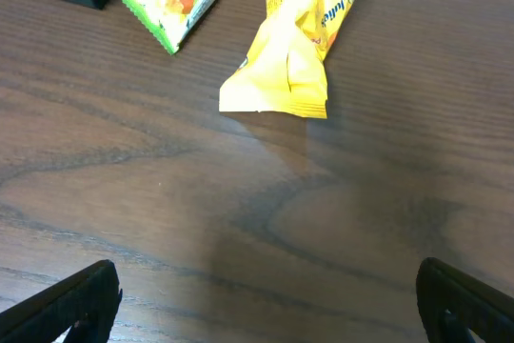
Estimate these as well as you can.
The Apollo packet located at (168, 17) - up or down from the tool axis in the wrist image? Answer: Up
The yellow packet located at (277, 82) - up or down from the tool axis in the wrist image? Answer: Up
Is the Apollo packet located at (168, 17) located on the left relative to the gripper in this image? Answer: Yep
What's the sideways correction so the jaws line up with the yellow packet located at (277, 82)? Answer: Right by 0.007 metres
